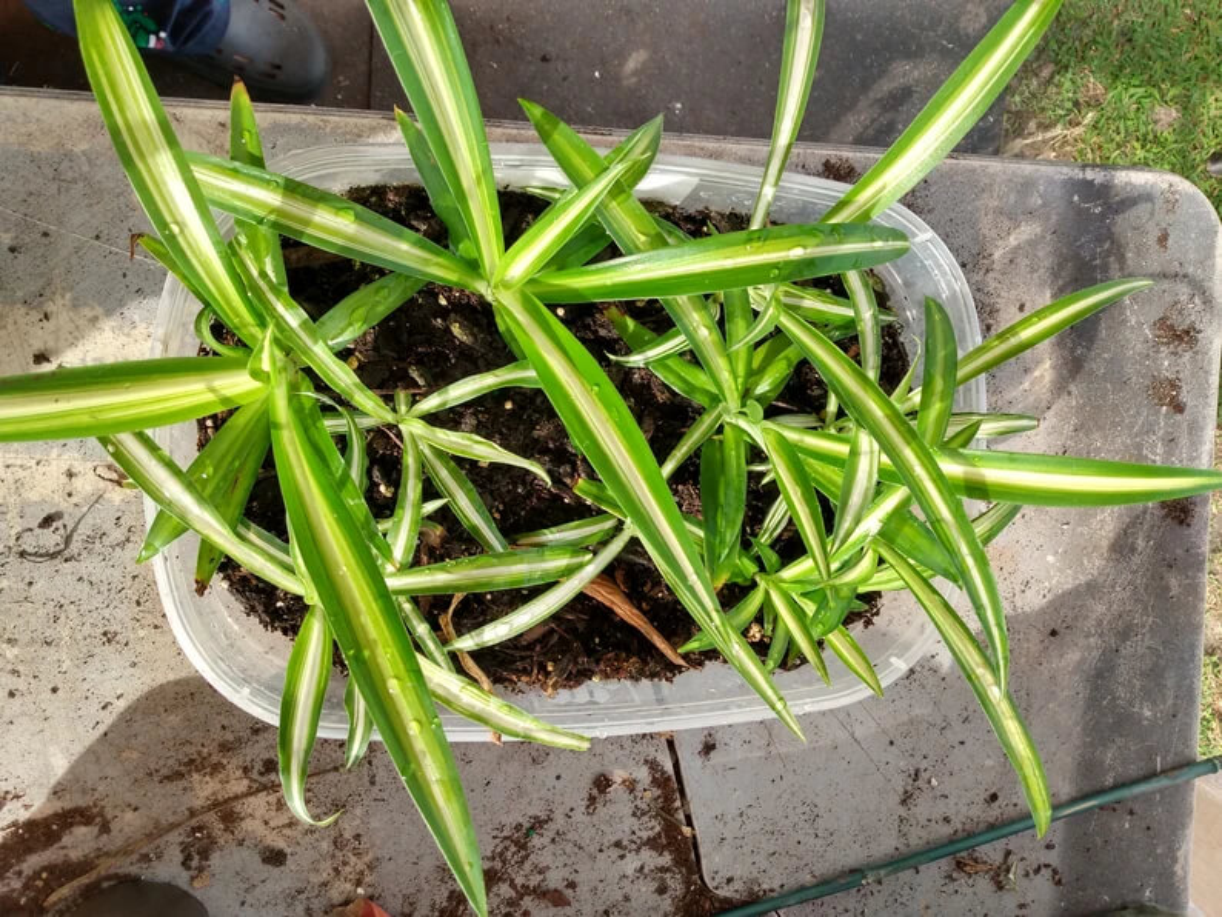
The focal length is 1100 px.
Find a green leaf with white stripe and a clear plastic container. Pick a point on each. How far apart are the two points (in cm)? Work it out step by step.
Green leaf with white stripe: pixel (370, 626), depth ≈ 33.3 cm
Clear plastic container: pixel (590, 705), depth ≈ 52.1 cm
Offset across the image ≈ 9.1 cm
Depth offset = 52.1 - 33.3 = 18.8 cm
Total distance = √(offset across the image² + depth offset²) = √(9.1² + 18.8²) = 20.9 cm
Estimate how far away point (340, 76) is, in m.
0.634
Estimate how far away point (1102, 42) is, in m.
0.686
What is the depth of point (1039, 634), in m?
0.608
